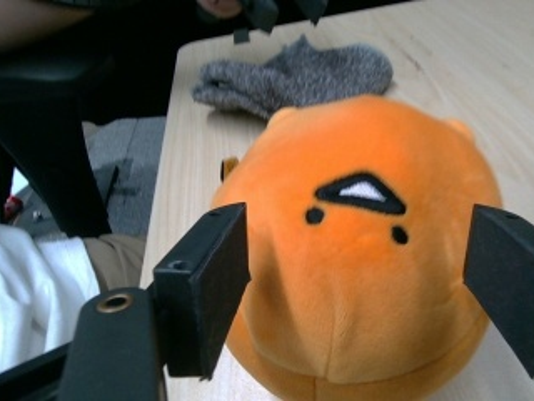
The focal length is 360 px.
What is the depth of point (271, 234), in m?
0.101
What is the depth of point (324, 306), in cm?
10.0
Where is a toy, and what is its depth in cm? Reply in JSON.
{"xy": [362, 177], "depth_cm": 11.8}
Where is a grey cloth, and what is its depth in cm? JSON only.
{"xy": [307, 77], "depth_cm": 33.4}
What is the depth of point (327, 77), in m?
0.335
